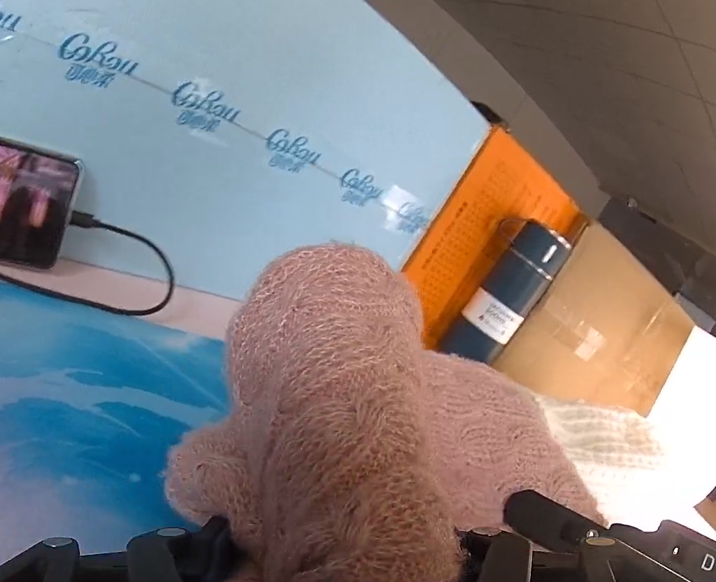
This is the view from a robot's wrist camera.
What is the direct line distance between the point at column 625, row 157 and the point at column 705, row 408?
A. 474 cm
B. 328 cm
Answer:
A.
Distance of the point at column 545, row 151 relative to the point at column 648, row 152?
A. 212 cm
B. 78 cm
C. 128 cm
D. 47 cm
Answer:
C.
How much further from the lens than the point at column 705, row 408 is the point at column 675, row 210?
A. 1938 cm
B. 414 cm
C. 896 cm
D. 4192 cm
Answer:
B.
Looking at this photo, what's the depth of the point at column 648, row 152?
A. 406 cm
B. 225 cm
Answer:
A.
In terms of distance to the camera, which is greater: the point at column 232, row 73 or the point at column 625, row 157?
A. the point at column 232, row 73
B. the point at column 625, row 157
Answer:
B.
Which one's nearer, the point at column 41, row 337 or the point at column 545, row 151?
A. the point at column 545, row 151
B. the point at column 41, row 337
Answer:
B.
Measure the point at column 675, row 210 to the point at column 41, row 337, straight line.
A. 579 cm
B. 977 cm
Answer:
A.
